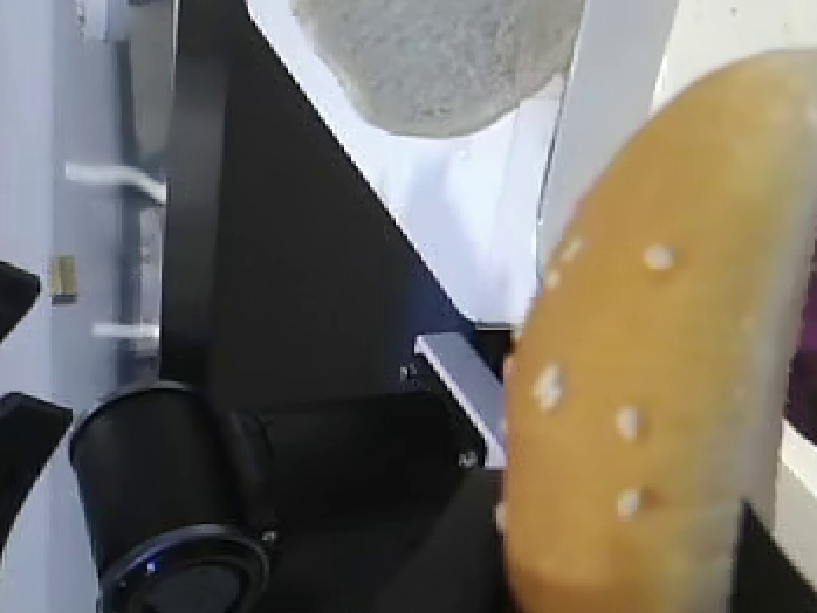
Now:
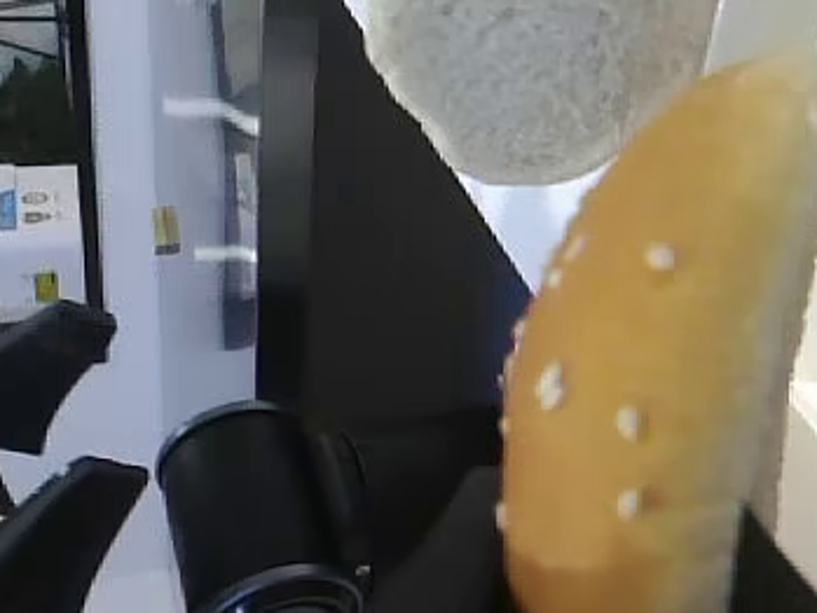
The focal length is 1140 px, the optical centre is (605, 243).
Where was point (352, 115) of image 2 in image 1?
[262, 136]
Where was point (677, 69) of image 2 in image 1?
[560, 36]
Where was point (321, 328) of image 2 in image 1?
[226, 351]
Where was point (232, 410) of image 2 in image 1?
[142, 389]
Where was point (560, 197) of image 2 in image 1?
[460, 177]
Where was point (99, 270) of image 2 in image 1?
out of view
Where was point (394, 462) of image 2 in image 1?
[300, 433]
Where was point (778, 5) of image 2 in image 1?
out of view
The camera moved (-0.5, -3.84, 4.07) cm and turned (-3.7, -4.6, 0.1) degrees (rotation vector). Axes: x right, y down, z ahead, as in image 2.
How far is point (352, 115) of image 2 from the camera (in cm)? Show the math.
Match in image 1: (262, 136)
Lens distortion: small
With the camera's turn undone = (262, 136) rotated by (3.7, 4.6, -0.1) degrees = (357, 65)
Parallax in y = 65 - 115 = -50 px
Pixels from centre = 65 - 243 = -178 px
Depth = (focal length · move down - pixels from centre · move ahead) / parallax = (1140 · (-3.84) - (-178) · 4.07) / (-50) = (-4377.6 - (-724.46)) / (-50) = -3653.14 / (-50) = 73.1 cm
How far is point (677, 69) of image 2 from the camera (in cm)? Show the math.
Match in image 1: (560, 36)
Lens distortion: small
With the camera's turn undone = (560, 36) rotated by (3.7, 4.6, -0.1) degrees = (651, -41)
Parallax in y = -41 - 69 = -110 px
Pixels from centre = -41 - 243 = -284 px
Depth = (focal length · move down - pixels from centre · move ahead) / parallax = (1140 · (-3.84) - (-284) · 4.07) / (-110) = (-4377.6 - (-1155.88)) / (-110) = -3221.72 / (-110) = 29.3 cm
